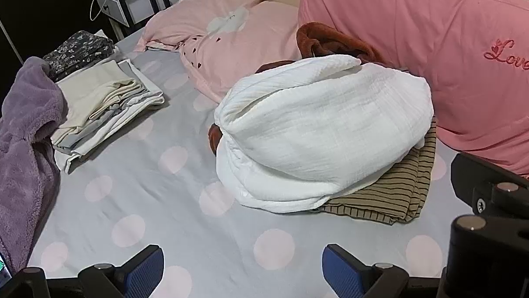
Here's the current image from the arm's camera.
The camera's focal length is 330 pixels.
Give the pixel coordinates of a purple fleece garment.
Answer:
(x=12, y=161)
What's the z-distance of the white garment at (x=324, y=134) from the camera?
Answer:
17.7in.
